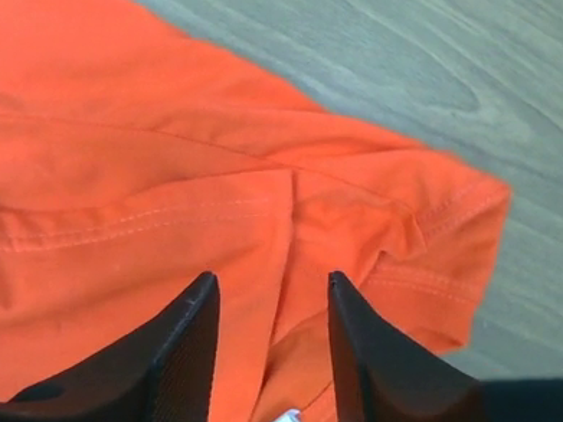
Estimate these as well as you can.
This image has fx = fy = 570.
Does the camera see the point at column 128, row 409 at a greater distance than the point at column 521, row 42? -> No
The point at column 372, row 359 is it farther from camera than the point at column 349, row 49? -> No
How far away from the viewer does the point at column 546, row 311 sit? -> 26.8 cm
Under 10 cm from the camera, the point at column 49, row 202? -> No
